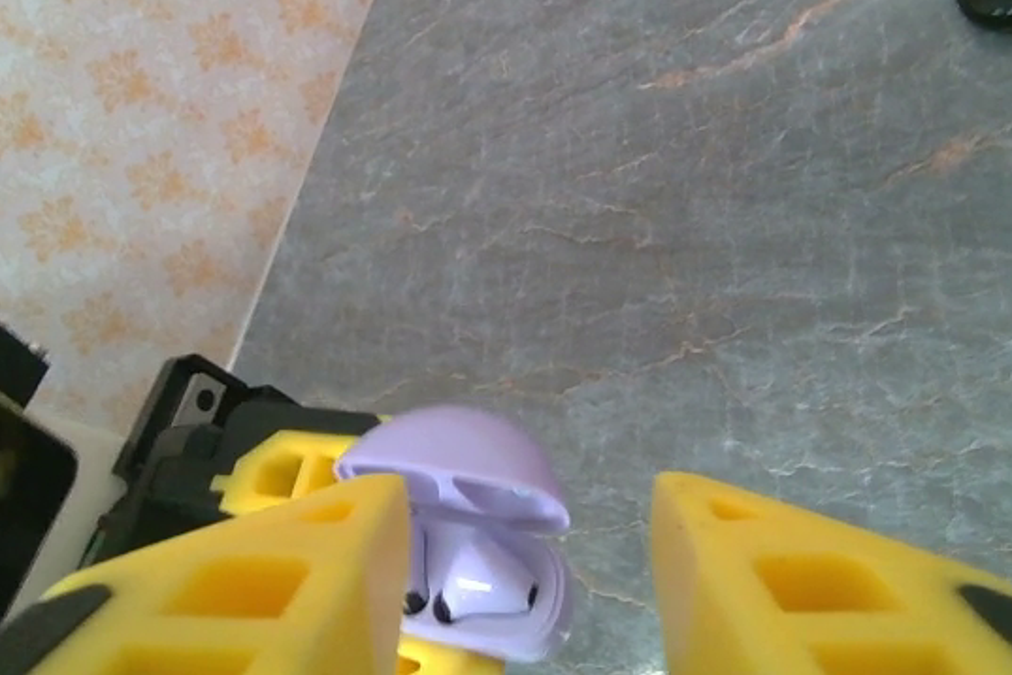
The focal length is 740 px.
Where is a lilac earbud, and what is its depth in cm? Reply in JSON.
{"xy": [489, 583], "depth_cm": 12.9}
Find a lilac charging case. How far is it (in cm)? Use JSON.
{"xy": [479, 477], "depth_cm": 13.2}
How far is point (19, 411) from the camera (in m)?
0.140
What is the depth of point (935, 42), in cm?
34.5
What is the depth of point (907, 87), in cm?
34.8
